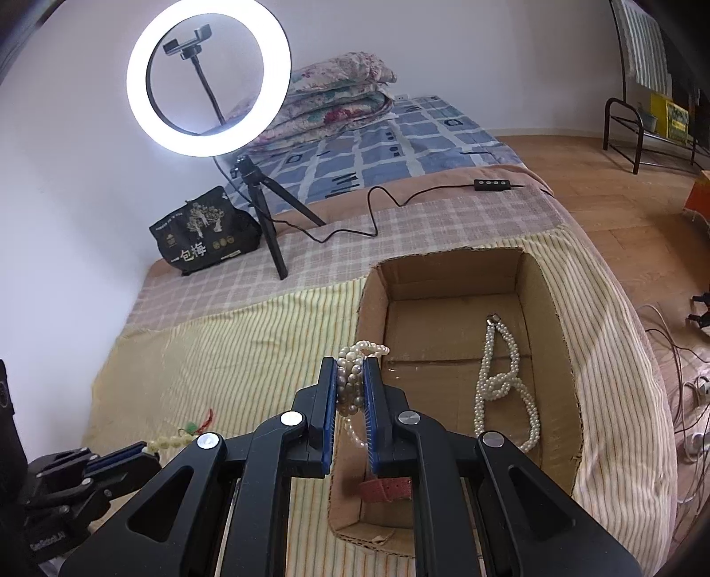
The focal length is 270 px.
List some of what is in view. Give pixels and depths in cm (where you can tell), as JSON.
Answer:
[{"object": "black tripod", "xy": [262, 213], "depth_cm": 39.5}, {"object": "pearl bracelet", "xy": [355, 364]}, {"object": "controller", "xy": [491, 185], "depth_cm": 40.5}, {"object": "white pearl necklace", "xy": [504, 391]}, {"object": "black snack bag", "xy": [207, 233], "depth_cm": 48.6}, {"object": "pink watch strap", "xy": [386, 488], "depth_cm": 14.6}]

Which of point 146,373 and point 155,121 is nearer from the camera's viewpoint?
point 155,121

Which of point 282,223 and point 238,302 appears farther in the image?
point 282,223

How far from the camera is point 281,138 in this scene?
0.968m

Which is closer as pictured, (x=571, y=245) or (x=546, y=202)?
(x=571, y=245)

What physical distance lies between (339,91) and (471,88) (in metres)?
0.845

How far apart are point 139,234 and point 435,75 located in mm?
1529

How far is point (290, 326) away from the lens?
34.8 cm

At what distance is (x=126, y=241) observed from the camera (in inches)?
21.96

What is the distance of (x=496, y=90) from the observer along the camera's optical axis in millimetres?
1045

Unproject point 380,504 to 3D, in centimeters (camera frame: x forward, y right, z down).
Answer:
(18.1, 2.6, 17.8)

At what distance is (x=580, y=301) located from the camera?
0.230 m

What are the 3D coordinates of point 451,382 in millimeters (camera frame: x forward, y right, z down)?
(234, 95, 82)

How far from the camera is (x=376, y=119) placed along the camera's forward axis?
92.0 centimetres

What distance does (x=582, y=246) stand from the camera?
10.43 inches

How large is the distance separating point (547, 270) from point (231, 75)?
1655 mm

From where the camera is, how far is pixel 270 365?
0.320 meters

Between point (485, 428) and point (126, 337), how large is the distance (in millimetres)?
686
